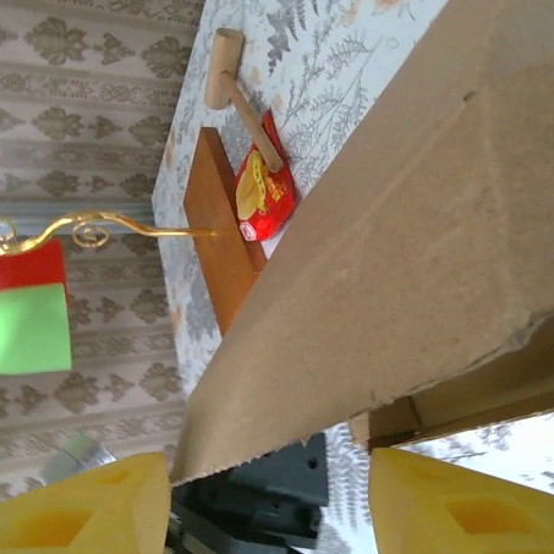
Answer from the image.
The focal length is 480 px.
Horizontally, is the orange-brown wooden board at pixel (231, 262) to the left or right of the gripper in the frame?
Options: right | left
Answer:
left
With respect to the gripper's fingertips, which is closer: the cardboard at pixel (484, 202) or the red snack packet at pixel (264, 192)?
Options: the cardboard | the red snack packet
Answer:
the cardboard
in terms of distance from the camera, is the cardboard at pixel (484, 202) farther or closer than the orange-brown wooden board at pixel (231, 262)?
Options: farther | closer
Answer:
closer
